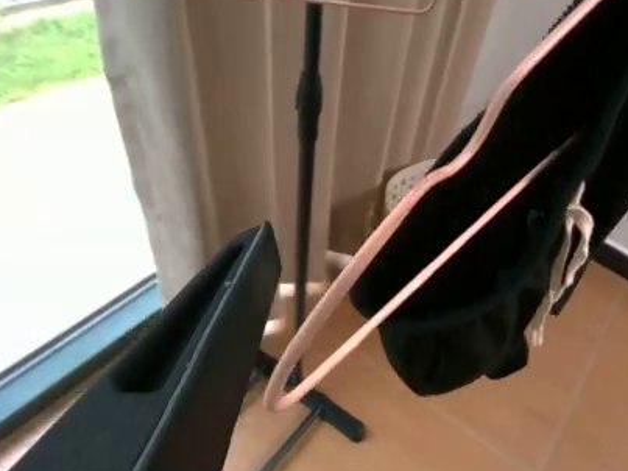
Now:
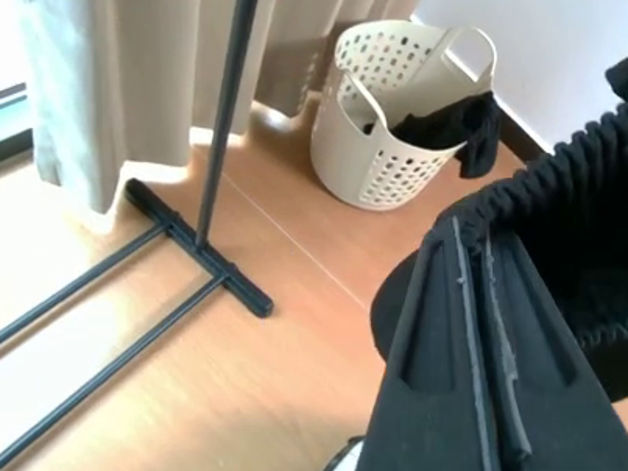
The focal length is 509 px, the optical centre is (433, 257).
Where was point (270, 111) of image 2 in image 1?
[343, 256]
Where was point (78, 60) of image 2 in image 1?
[192, 252]
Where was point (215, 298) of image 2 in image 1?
[315, 430]
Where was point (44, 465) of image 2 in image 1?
out of view
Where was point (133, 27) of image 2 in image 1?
[228, 218]
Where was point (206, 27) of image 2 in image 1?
[281, 204]
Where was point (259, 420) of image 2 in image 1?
out of view
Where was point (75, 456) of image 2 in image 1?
out of view
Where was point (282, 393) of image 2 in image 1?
out of view
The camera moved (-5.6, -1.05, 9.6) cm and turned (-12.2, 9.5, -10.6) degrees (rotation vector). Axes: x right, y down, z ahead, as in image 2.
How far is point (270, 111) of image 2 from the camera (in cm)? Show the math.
Match in image 1: (343, 256)
Lens distortion: small
Without the rotation = (343, 256) rotated by (12.2, -9.5, 10.6) degrees = (261, 117)
Disparity in x = 261 - 270 = -9 px, too small to triangulate
Depth by eye ≈ 130.9 cm
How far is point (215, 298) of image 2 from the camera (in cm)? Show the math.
Match in image 1: (315, 430)
Lens distortion: small
Without the rotation = (315, 430) rotated by (12.2, -9.5, 10.6) degrees = (208, 290)
Disparity in y = 290 - 298 = -8 px, too small to triangulate
Depth by eye ≈ 103.4 cm
